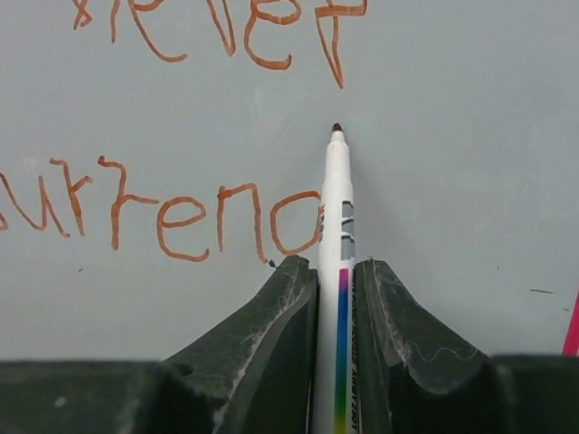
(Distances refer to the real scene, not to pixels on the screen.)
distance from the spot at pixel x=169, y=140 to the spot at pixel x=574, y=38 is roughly 15 cm
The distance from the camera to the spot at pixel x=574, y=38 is 17 cm.
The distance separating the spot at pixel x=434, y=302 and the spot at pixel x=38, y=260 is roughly 18 cm.
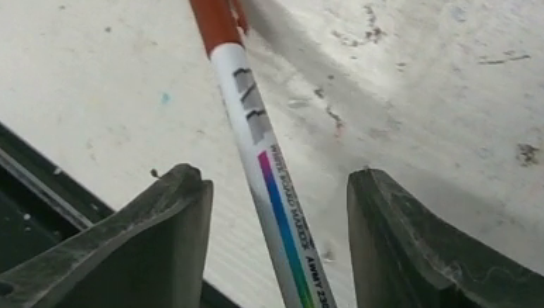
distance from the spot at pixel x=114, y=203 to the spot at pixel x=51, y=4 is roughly 8 cm
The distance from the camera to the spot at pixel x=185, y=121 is 21 cm.
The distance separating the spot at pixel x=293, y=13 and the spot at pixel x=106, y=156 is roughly 9 cm.
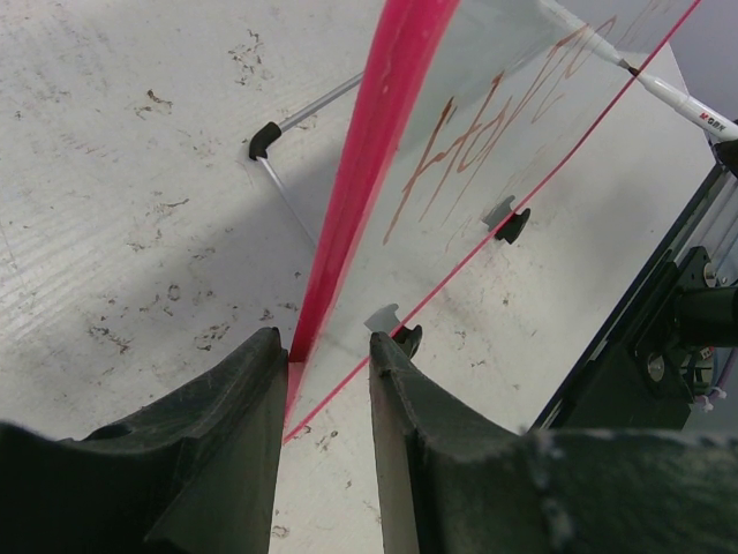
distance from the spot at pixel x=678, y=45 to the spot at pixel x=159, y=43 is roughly 68 cm
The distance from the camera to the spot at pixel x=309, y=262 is 32 cm.
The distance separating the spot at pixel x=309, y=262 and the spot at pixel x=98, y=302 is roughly 12 cm.
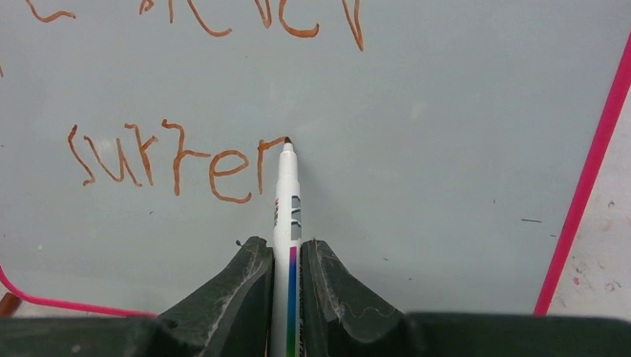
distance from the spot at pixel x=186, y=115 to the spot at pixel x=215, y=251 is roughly 8 cm
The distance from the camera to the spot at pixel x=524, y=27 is 17 cm.
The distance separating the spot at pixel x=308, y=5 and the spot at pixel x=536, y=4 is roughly 9 cm.
